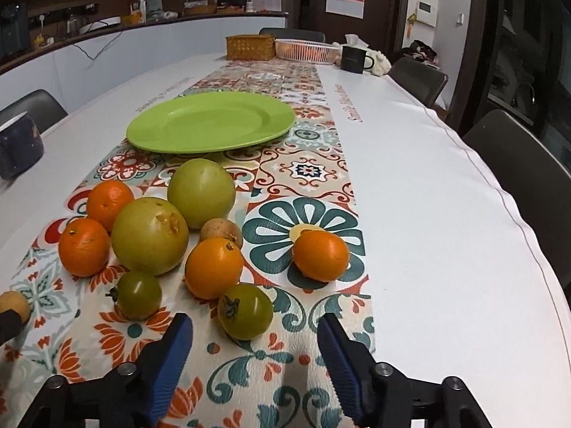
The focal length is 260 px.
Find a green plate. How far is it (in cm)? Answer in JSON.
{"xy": [219, 120], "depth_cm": 32.2}
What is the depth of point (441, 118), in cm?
136.7
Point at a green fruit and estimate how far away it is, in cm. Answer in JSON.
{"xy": [245, 308], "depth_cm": 12.4}
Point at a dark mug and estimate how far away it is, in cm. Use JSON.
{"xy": [353, 57], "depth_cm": 66.6}
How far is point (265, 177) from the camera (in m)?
0.238
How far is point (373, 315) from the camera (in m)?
0.146
